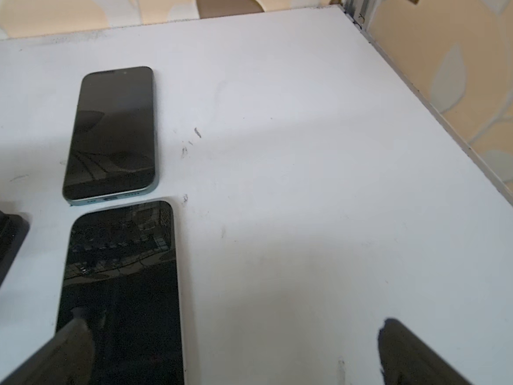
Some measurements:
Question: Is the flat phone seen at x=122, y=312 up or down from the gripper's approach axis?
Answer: down

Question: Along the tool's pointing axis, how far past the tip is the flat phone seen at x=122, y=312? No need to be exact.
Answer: about 61 mm

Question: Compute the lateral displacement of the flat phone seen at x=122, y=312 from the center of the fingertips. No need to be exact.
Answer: left: 67 mm

